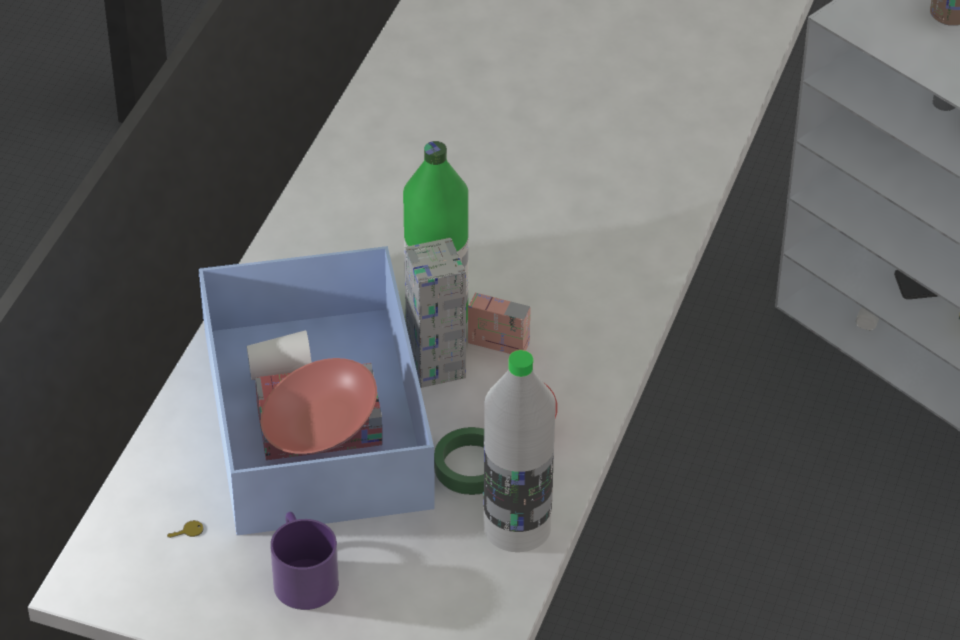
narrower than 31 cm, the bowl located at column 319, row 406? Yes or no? yes
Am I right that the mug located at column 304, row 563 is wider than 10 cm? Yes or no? no
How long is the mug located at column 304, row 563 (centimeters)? 11
